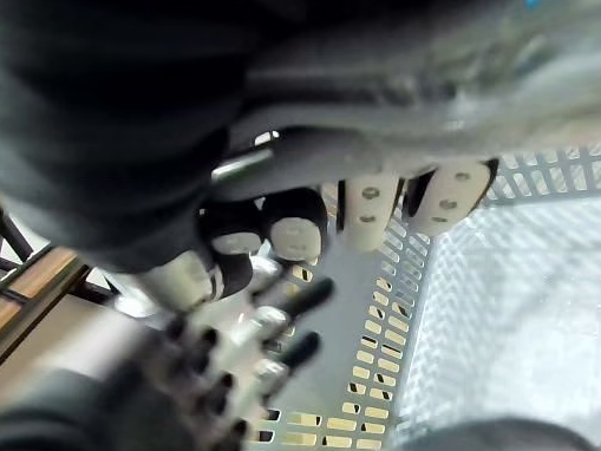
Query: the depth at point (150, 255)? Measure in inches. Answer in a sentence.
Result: It's 3.1 inches away.
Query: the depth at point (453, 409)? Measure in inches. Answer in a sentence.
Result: It's 10.7 inches away.
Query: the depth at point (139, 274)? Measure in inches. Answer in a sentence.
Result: It's 3.3 inches away.
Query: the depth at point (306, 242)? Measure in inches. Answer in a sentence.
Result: It's 4.1 inches away.
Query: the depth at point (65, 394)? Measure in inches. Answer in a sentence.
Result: It's 4.6 inches away.
